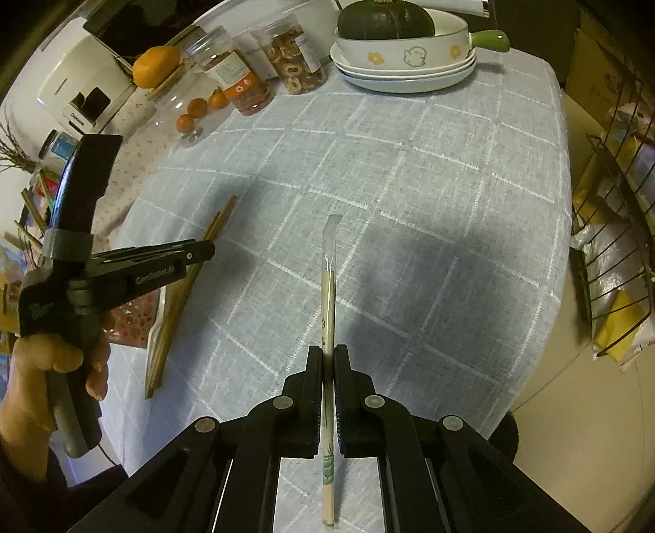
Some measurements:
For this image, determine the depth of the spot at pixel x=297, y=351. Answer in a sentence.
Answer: The camera is separated from the spot at pixel x=297, y=351 by 18.0 centimetres.
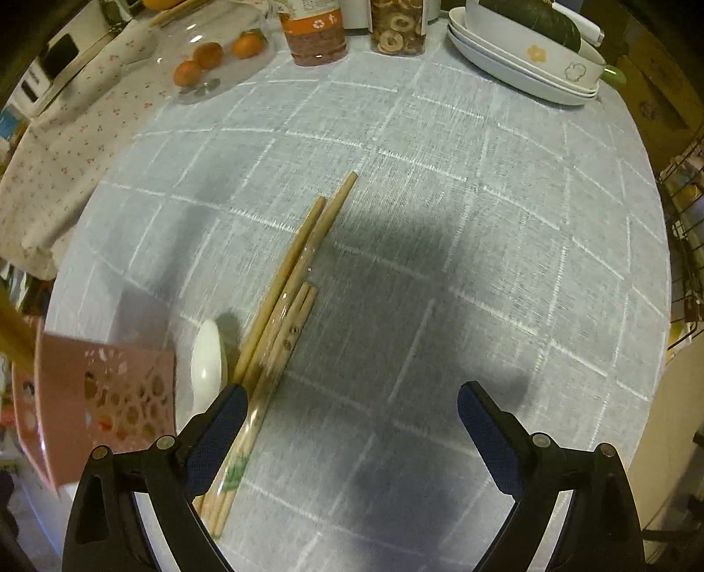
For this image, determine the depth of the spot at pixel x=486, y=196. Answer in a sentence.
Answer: The camera is separated from the spot at pixel x=486, y=196 by 13.8 centimetres.
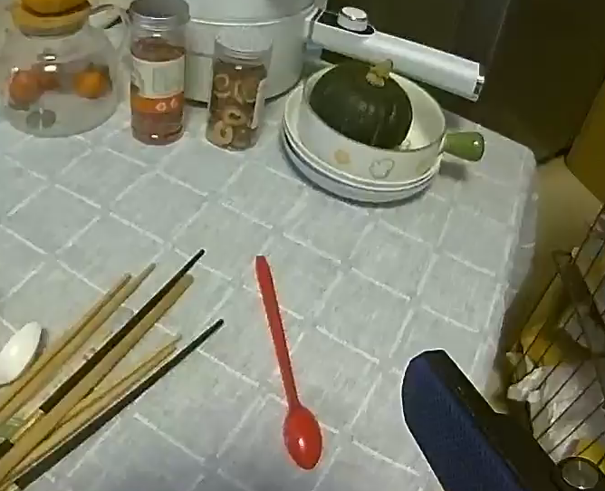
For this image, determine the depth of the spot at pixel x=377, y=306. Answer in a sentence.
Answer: The camera is separated from the spot at pixel x=377, y=306 by 47.7 centimetres.
